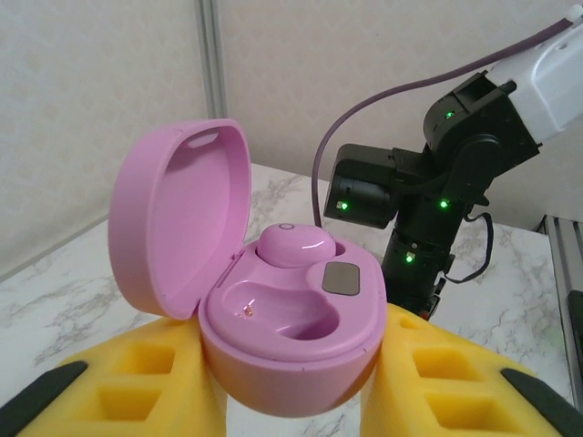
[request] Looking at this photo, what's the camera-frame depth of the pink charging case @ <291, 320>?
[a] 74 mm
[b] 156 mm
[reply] a
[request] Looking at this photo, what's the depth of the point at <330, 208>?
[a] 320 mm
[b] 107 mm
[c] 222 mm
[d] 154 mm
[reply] a
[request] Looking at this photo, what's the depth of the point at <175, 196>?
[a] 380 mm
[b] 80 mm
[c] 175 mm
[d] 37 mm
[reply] b
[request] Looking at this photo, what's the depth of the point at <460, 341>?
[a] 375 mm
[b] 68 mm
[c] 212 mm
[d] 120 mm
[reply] b
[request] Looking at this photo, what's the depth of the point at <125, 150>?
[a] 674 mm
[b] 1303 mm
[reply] a
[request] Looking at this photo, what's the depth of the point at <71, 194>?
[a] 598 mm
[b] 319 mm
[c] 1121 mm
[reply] a
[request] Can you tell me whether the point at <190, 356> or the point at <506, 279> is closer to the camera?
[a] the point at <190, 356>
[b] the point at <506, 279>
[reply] a
